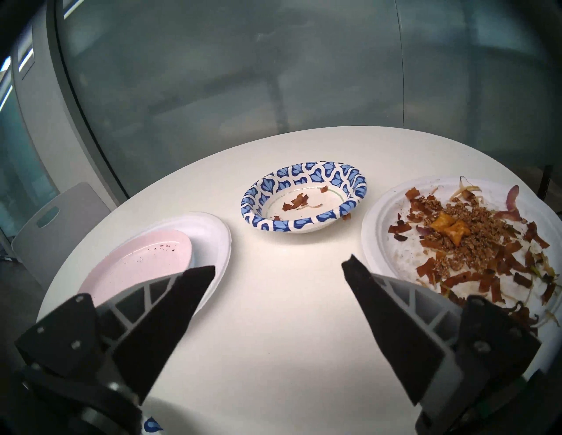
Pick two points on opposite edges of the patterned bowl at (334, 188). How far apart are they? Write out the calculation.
Real size ~ 17.0 cm
Edges: (240, 206), (366, 188)
Size in pixels = sqrt((366 - 240)**2 + (206 - 188)**2) = 127 px
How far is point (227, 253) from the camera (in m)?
0.26
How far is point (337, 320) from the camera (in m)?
0.18
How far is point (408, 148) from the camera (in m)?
0.43
